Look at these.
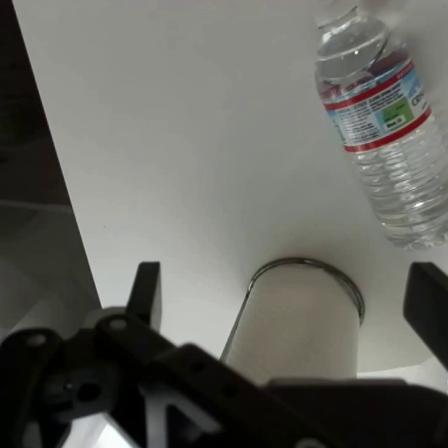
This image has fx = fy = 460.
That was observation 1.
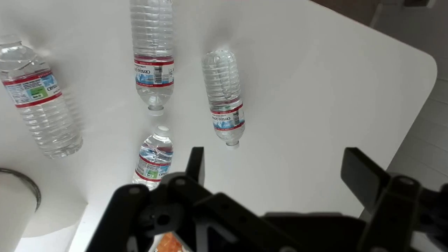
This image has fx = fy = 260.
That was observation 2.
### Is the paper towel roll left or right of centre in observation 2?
left

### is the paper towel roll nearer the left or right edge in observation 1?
right

